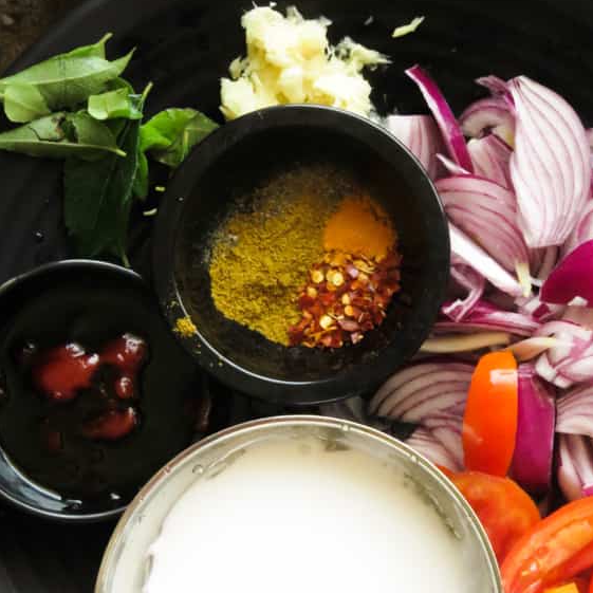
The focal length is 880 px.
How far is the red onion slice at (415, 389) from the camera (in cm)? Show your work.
Endpoints: (374, 395), (467, 395)
Physical size ≈ 3.0 cm
Size in pixels = 467 - 374 = 93 px
Depth = focal length * physical size / size in pixels = 880 * 3.0 / 93 = 28.4 cm
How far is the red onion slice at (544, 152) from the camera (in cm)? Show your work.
Endpoints: (535, 82), (537, 250)
Physical size ≈ 5.2 cm
Size in pixels = sqrt((537 - 535)^2 + (250 - 82)^2) = 168 px
Depth = focal length * physical size / size in pixels = 880 * 5.2 / 168 = 27.2 cm
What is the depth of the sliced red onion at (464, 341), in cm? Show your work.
Endpoints: (422, 345), (509, 341)
Physical size ≈ 2.7 cm
Size in pixels = sqrt((509 - 422)^2 + (345 - 341)^2) = 87 px
Depth = focal length * physical size / size in pixels = 880 * 2.7 / 87 = 27.3 cm
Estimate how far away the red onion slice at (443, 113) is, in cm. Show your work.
Endpoints: (414, 65), (471, 173)
Physical size ≈ 3.9 cm
Size in pixels = sqrt((471 - 414)^2 + (173 - 65)^2) = 122 px
Depth = focal length * physical size / size in pixels = 880 * 3.9 / 122 = 28.1 cm
